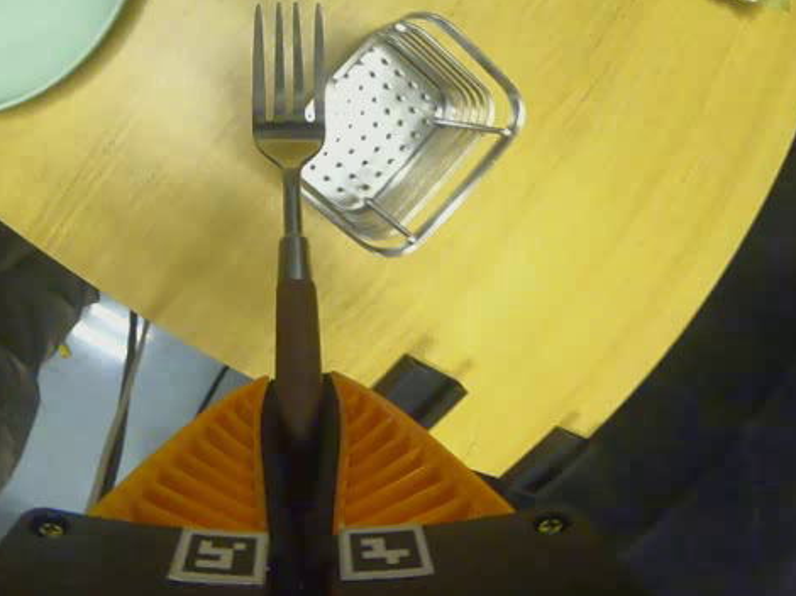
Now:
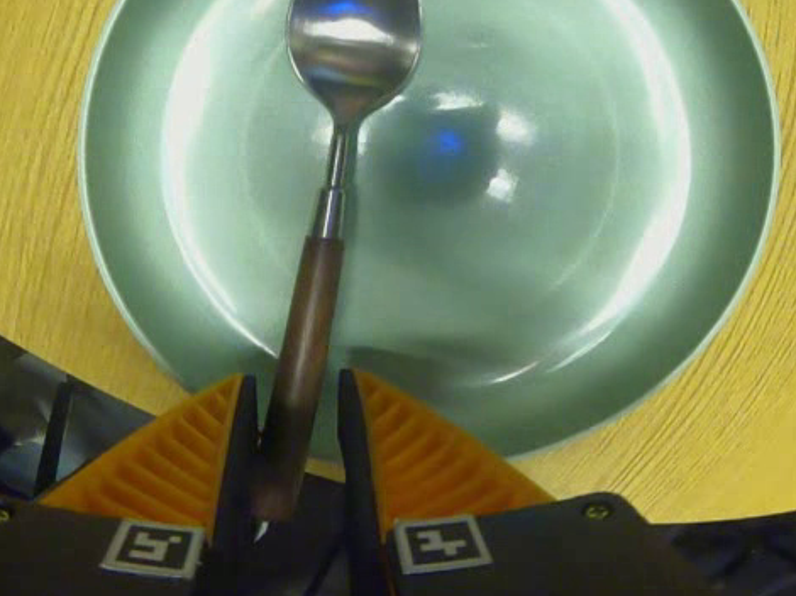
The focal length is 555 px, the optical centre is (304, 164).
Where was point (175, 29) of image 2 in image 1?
out of view
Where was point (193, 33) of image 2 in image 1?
out of view
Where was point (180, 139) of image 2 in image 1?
out of view
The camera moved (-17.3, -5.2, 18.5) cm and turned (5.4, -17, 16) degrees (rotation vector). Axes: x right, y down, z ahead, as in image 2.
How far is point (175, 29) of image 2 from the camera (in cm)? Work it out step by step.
Same point in image 1: out of view, so can't triangulate
Depth by eye ≈ 16.3 cm
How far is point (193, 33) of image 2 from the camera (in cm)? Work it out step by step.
Same point in image 1: out of view, so can't triangulate
Depth by eye ≈ 16.6 cm
